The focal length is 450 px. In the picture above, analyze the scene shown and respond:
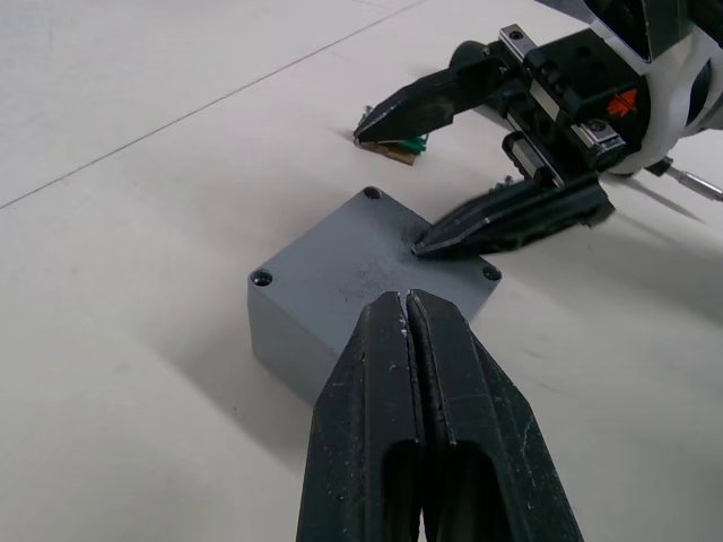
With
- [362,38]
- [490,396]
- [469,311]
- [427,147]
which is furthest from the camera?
[362,38]

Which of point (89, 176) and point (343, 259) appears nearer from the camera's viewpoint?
point (343, 259)

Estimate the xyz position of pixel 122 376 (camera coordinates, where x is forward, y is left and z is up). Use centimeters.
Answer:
(18.3, 9.9, -4.5)

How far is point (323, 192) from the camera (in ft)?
0.908

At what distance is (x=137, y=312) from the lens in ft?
0.668

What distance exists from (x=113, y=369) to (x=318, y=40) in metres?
0.346

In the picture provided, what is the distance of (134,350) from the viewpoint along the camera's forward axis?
0.191 meters

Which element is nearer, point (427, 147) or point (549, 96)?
point (549, 96)

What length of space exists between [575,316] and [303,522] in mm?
228

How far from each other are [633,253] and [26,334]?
34.0 centimetres

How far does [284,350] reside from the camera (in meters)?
0.174

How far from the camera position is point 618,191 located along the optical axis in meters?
0.337

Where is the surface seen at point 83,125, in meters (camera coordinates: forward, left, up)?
(0.284, 0.180, 0.092)

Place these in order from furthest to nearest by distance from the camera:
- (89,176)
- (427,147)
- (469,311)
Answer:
(427,147) > (89,176) > (469,311)

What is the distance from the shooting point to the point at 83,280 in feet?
0.690

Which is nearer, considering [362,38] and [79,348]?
[79,348]

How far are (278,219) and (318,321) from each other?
0.373ft

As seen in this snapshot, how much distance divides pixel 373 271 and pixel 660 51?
0.400 feet

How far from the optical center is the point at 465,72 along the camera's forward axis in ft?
0.622

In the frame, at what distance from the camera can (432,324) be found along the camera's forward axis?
7.5cm

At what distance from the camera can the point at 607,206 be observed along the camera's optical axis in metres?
0.173

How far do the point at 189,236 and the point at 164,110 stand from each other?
125 mm

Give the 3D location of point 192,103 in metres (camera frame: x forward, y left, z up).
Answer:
(0.318, 0.122, 0.118)
